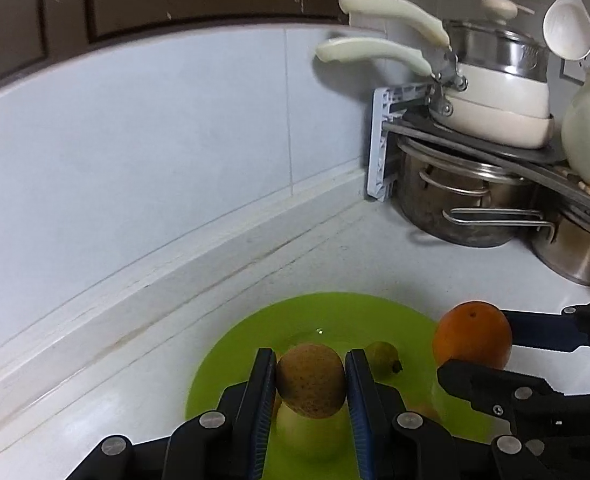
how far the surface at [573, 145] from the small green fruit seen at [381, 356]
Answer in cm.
29.8cm or so.
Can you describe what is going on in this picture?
A black gripper has a round brown fruit between its fingers above a green plate with more fruit. The plate is on a white counter against a pale wall. Metal and cream-coloured pots are stacked on and under a rack at the right.
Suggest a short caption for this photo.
Gripper holding fruit over a green plate
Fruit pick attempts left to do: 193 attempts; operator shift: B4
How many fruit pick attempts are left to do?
There are 193 attempts left to do.
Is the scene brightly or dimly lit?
Fairly brightly lit
